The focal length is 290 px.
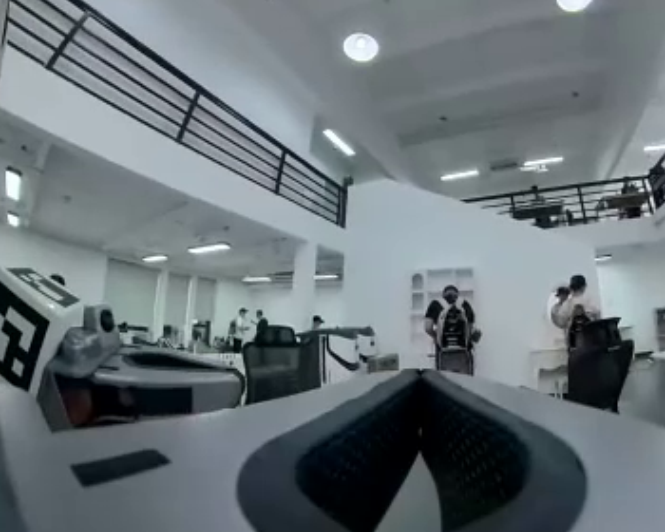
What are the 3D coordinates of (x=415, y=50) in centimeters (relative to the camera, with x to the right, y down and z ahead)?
(136.5, -421.4, 451.4)

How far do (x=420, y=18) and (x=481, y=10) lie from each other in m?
1.104

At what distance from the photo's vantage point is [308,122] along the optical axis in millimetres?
5008

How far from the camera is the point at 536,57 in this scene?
149.78 inches

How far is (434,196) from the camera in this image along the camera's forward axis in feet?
14.046

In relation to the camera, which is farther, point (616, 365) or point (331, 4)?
point (331, 4)

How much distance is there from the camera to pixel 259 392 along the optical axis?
7.375 feet

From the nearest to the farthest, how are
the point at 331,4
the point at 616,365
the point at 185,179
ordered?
the point at 616,365 < the point at 185,179 < the point at 331,4

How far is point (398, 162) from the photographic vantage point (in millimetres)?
7426

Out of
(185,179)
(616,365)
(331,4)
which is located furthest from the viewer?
(331,4)

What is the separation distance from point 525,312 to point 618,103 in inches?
219.51

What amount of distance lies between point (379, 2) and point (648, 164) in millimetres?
9374

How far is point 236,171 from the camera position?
3.653 m

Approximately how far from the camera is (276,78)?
4.326m

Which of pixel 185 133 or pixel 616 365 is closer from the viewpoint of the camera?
pixel 616 365

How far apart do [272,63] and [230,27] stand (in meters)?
0.888

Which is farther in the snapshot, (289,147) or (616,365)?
(289,147)

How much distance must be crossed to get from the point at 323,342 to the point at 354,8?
531.5cm

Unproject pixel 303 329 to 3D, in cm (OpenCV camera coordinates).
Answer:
(-44.9, 94.0, 440.9)

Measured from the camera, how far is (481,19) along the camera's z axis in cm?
347.1

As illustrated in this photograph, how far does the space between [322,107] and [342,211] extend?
210.8 cm

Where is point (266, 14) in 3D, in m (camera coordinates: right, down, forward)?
(-1.359, -3.960, 3.802)

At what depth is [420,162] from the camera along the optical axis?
8257mm
